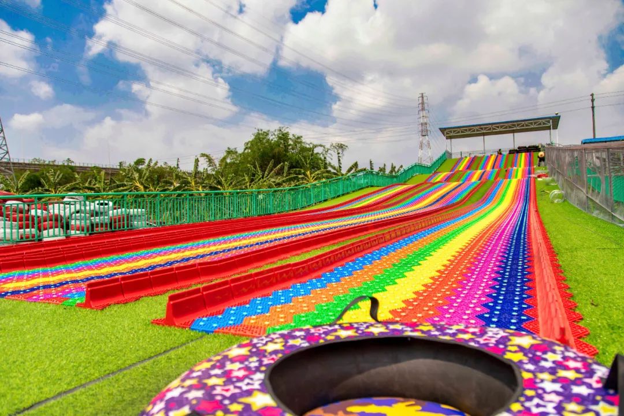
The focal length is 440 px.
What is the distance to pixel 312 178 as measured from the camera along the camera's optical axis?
102 feet

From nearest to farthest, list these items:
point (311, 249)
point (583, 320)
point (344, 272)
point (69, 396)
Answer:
1. point (69, 396)
2. point (583, 320)
3. point (344, 272)
4. point (311, 249)

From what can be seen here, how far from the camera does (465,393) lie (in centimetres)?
159

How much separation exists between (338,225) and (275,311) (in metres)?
8.16

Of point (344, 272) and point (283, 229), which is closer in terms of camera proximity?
point (344, 272)

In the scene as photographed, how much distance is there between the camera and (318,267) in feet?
20.9

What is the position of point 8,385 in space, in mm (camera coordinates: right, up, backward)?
(-1869, -1093, -2680)

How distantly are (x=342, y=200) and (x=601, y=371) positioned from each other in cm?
2340

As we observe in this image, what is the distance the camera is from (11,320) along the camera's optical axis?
4086 millimetres

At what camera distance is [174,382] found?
4.56ft

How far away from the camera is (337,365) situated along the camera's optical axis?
1.66 meters

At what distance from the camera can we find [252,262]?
704 centimetres

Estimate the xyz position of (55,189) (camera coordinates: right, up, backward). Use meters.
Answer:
(-14.23, 1.01, -24.17)

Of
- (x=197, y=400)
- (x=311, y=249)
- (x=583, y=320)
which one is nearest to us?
(x=197, y=400)

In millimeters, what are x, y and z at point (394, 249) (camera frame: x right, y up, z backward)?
(1541, -768, -8094)

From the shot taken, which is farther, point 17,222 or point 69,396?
point 17,222

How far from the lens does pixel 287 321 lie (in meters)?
3.99

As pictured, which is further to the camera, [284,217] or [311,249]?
[284,217]

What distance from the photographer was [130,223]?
490 inches

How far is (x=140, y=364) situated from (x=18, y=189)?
25758 mm

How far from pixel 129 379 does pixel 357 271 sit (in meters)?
3.99

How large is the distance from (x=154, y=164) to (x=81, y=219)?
16128 millimetres

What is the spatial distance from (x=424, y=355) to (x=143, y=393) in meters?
1.75
